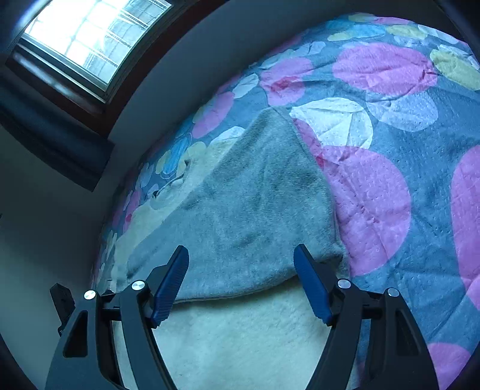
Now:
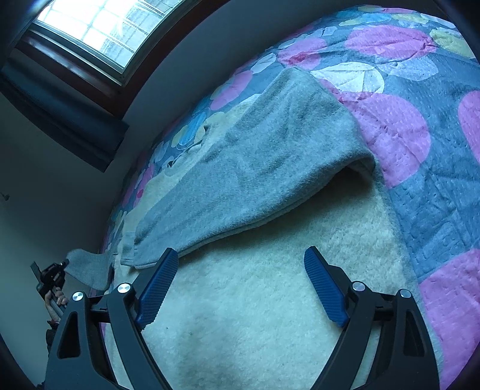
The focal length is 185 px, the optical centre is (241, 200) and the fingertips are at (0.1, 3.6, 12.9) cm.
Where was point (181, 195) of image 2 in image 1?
[165, 240]
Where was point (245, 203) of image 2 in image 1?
[220, 275]
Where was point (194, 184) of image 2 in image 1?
[176, 233]
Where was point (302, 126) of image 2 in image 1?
[274, 199]
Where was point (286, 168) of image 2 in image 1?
[256, 247]
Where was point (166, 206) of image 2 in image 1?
[153, 247]
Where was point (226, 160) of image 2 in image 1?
[204, 215]
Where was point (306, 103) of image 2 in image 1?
[280, 170]
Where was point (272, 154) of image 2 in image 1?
[244, 226]
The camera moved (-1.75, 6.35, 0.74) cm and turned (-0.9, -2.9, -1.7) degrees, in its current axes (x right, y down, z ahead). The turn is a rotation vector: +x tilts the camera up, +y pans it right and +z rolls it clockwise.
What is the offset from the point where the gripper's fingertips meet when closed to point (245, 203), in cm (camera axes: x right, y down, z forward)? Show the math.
Match in image 1: (220, 275)
Lens distortion: small
Corrected for the turn = (220, 275) rotated by (0.9, 2.9, 1.7) degrees = (227, 271)
Parallax in y = 271 − 203 = 68 px
Pixels from centre = 271 − 200 = 71 px
Depth = (focal length × move down − pixels from centre × move ahead) ÷ parallax = (185 × 6.35 − 71 × 0.74) ÷ 68 = (1174.75 − 52.54) ÷ 68 = 1122.21 ÷ 68 = 16.5 cm
Right of the camera = (x − centre x) × depth ÷ focal length = (245 − 241) × 16.5 ÷ 185 = 0.4 cm
Down from the camera = (y − centre y) × depth ÷ focal length = (203 − 200) × 16.5 ÷ 185 = 0.3 cm
From the fingertips = (right, down, depth) − fingertips = (0.4, 0.3, 16.5) − (0.1, 3.6, 12.9) = (0.3, -3.3, 3.6) cm
Would closing now pinch that exact spot? no
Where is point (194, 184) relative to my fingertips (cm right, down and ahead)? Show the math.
Match in image 1: (176, 233)
Lens distortion: small
Corrected for the turn = (176, 233) rotated by (0.9, 2.9, 1.7) degrees = (186, 228)
Parallax in y = 228 − 184 = 44 px
Pixels from centre = 228 − 200 = 28 px
Depth = (focal length × move down − pixels from centre × move ahead) ÷ parallax = (185 × 6.35 − 28 × 0.74) ÷ 44 = (1174.75 − 20.72) ÷ 44 = 1154.03 ÷ 44 = 26.2 cm
Right of the camera = (x − centre x) × depth ÷ focal length = (194 − 241) × 26.2 ÷ 185 = -6.7 cm
Down from the camera = (y − centre y) × depth ÷ focal length = (184 − 200) × 26.2 ÷ 185 = -2.3 cm
From the fingertips = (right, down, depth) − fingertips = (-6.7, -2.3, 26.2) − (0.1, 3.6, 12.9) = (-6.8, -5.9, 13.3) cm
Would closing now pinch that exact spot? no
